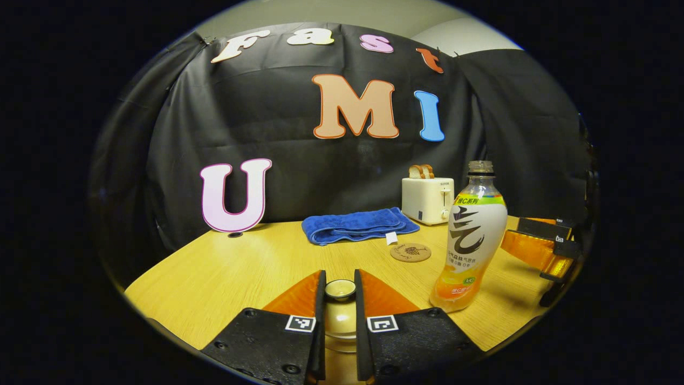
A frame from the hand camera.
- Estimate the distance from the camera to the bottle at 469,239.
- Roughly 0.106 m.
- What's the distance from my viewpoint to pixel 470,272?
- Roughly 0.106 m.
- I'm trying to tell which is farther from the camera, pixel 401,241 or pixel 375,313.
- Pixel 401,241.
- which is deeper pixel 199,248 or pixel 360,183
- Pixel 360,183.
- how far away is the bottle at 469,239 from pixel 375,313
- Roughly 0.095 m.
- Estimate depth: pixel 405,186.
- Roughly 0.628 m.
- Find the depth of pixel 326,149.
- Roughly 0.616 m.
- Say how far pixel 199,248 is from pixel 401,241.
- Roughly 0.542 m.
